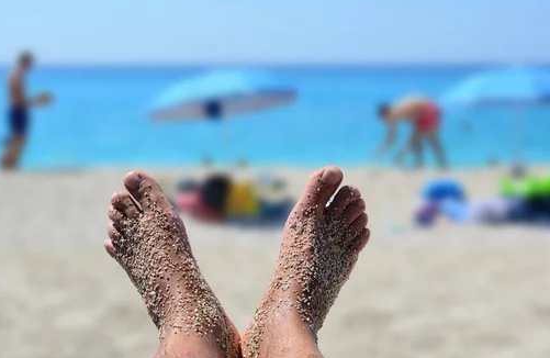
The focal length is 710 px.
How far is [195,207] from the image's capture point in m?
5.79

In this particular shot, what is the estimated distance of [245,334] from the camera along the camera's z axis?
1.70 m

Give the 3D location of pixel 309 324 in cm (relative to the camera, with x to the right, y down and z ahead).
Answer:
(8, 34, 165)

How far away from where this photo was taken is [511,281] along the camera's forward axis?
3.67 meters

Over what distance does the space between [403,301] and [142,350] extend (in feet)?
4.20

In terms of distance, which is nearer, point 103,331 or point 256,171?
point 103,331

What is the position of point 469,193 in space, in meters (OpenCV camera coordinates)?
(1.81, 0.14, 6.68)

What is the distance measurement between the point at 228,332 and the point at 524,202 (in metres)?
4.32

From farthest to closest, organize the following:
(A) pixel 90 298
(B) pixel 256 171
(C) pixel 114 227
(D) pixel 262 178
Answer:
(B) pixel 256 171
(D) pixel 262 178
(A) pixel 90 298
(C) pixel 114 227

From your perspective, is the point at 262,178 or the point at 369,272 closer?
the point at 369,272

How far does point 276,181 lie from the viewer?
6.39 meters

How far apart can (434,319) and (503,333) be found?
29cm

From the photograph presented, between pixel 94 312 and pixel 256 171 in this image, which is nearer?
pixel 94 312

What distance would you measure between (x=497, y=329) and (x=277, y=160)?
13.0 m

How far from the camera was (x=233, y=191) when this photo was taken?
5882 mm

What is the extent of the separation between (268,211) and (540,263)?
2.38m

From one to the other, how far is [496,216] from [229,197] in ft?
6.81

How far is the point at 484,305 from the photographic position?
3.30m

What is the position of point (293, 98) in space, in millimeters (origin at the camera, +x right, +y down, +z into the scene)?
(202, -872, 7742)

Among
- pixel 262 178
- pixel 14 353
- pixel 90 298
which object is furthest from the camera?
pixel 262 178

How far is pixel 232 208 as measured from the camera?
5786 millimetres

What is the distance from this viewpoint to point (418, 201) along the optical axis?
622cm

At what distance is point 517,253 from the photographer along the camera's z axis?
4.23 m
